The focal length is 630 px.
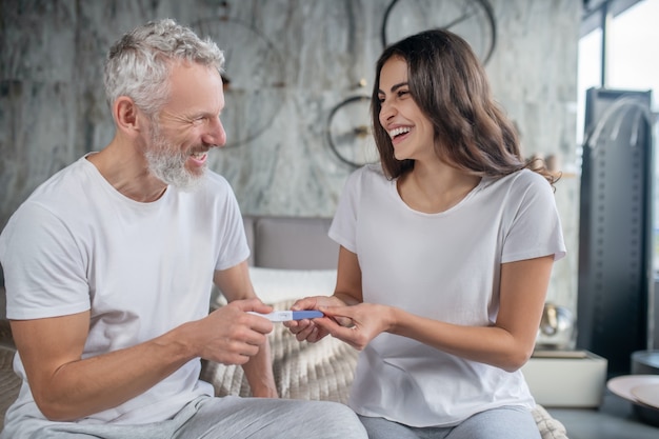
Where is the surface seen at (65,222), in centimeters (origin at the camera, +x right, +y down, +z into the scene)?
(-52, 1, 124)

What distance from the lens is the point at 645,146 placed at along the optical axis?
360cm

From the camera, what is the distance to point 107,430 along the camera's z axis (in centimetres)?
122

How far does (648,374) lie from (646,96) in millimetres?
1586

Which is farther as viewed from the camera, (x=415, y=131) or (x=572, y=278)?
(x=572, y=278)

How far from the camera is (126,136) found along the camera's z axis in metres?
1.39

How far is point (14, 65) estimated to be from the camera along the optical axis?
358cm

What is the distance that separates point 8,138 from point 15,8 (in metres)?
0.73

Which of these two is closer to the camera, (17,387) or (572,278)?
(17,387)

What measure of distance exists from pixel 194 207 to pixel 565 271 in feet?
9.87

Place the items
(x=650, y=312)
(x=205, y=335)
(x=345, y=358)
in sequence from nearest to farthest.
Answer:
(x=205, y=335)
(x=345, y=358)
(x=650, y=312)

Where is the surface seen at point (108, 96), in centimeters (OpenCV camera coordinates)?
(-51, -28, 145)

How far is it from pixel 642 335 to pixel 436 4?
2.27 m

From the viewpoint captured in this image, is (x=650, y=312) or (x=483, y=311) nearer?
(x=483, y=311)

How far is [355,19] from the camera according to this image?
374 centimetres

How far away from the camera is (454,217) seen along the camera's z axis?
1414 mm

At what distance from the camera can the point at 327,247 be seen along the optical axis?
136 inches

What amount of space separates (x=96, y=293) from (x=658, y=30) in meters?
3.67

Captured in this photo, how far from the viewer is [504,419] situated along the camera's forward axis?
1272mm

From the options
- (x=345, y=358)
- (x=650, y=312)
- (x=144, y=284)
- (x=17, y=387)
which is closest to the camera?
(x=144, y=284)

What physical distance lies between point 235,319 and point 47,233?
0.41 meters

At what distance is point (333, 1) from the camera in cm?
371

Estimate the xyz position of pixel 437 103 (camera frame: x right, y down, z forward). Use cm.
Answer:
(24, -26, 140)
